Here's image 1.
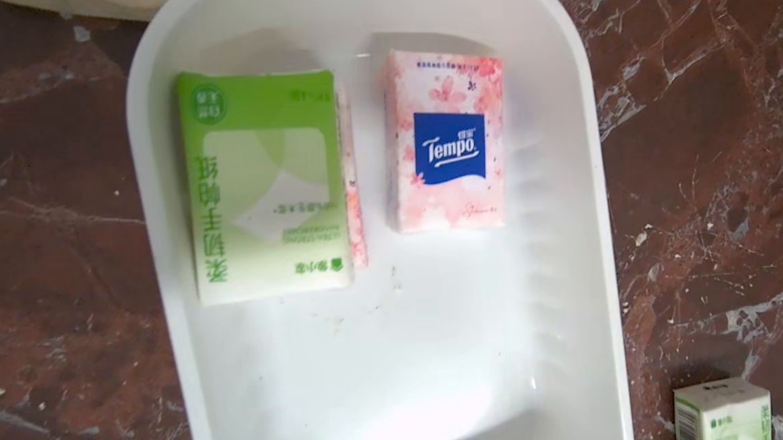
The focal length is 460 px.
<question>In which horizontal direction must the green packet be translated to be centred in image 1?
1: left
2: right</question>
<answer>2</answer>
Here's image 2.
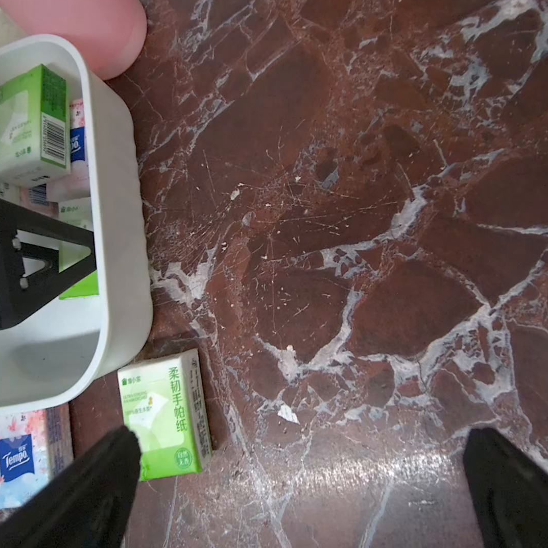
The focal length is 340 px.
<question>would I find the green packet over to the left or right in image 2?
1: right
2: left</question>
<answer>2</answer>
